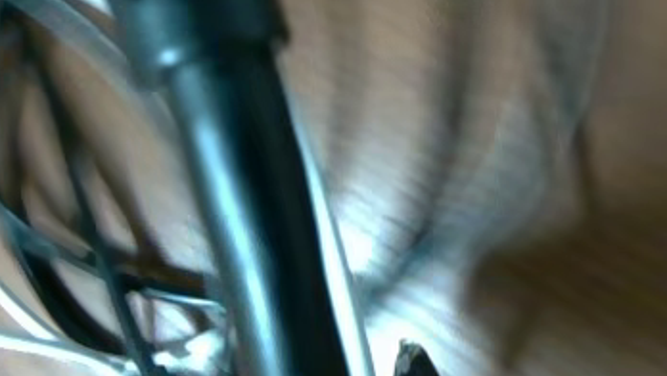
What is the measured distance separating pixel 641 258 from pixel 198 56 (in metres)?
0.10

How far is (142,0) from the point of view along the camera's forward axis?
0.05 metres

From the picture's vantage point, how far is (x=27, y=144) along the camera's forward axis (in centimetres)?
16.3

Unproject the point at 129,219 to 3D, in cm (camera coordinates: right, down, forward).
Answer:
(-4.9, 0.8, 15.3)

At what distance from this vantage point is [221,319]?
0.14 metres

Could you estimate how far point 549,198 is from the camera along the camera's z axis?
0.12m

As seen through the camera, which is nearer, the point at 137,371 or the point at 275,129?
the point at 275,129

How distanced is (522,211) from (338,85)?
0.05 meters

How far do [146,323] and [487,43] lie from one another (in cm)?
10.2

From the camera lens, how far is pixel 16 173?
0.540 ft

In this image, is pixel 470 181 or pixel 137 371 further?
pixel 137 371

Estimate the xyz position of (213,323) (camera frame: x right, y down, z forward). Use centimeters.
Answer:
(-2.8, 3.1, 14.6)

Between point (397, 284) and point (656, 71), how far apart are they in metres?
0.07

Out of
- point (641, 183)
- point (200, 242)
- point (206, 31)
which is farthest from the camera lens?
point (200, 242)

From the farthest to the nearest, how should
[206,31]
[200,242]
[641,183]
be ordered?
[200,242], [641,183], [206,31]

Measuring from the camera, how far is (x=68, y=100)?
158mm

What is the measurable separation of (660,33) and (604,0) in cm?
1.2

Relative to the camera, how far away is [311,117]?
5.37 inches

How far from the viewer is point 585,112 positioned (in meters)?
0.12

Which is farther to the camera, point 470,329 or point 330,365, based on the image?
point 470,329

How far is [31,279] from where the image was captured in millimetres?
164

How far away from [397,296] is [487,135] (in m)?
0.04

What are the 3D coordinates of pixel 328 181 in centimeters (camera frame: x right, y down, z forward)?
(-0.1, -0.1, 13.5)
